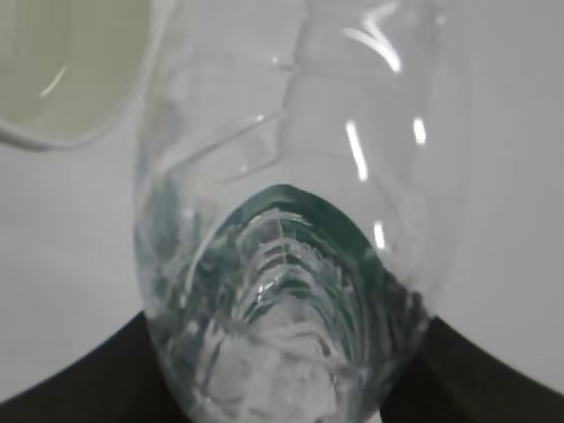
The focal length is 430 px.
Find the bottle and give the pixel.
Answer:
[291, 221]

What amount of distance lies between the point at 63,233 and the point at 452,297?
34.4 centimetres

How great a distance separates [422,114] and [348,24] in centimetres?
9.8

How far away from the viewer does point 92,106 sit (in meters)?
0.35

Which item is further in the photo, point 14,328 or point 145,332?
point 14,328

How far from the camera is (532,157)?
1.206ft

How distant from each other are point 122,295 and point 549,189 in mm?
379

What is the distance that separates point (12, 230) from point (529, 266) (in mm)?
411

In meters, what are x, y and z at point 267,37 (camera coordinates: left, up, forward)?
(0.014, 0.134, 0.368)

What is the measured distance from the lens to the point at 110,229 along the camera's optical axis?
1.224 ft

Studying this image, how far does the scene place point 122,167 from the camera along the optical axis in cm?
38.5

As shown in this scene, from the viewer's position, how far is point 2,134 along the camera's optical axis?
0.29 metres

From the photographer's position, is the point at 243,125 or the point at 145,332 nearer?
the point at 145,332

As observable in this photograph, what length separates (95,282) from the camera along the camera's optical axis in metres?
0.36

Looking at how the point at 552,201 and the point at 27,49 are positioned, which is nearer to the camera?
the point at 27,49

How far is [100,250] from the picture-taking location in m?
0.36

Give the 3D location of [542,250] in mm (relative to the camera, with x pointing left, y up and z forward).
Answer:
(-224, -48, 378)

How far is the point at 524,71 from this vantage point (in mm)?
360
